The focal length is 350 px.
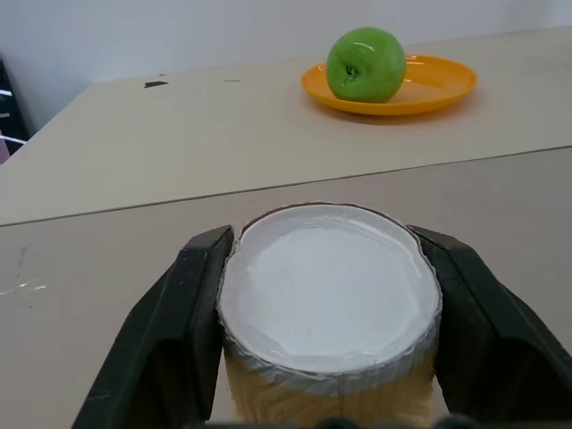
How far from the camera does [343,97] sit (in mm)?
372

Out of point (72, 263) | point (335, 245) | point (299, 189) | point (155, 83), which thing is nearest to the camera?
point (335, 245)

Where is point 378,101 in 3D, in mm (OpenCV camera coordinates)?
(93, -118, 367)

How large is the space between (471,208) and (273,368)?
218 millimetres

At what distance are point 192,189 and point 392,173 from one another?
16.0 cm

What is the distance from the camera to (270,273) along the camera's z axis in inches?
3.24

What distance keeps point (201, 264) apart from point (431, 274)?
0.160 feet

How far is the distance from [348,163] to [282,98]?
0.640 feet

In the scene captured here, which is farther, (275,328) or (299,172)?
(299,172)

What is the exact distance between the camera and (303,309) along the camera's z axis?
0.074 m

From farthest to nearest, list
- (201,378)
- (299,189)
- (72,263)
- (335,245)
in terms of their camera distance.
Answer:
(299,189) → (72,263) → (335,245) → (201,378)

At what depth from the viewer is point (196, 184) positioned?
0.291m

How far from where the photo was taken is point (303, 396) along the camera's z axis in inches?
2.49

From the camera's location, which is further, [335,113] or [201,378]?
[335,113]

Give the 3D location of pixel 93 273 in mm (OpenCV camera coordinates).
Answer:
(-118, 35, 212)

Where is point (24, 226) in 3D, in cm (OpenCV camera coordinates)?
(-19.5, 0.8, 25.9)

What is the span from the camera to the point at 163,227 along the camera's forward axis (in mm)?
245

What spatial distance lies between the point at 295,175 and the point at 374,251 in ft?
0.693

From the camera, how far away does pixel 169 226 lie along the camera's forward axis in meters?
0.246

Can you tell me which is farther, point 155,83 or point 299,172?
point 155,83

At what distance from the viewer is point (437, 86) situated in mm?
434

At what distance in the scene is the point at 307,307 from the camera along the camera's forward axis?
0.075m
